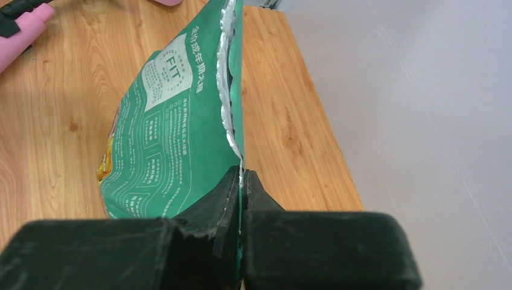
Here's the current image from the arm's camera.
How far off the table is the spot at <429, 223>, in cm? 14.0 cm.
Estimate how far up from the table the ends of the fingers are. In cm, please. 33.8 cm.
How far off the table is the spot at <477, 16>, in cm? 36.6 cm.
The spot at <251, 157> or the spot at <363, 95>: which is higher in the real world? The spot at <363, 95>.
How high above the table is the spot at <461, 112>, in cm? 28.2 cm.
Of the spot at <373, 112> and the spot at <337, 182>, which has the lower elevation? The spot at <337, 182>.
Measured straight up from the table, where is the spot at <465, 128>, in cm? 27.5 cm.
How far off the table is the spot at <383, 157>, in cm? 10.5 cm.
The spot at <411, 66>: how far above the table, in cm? 24.5 cm.
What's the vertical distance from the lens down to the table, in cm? 46.8 cm.
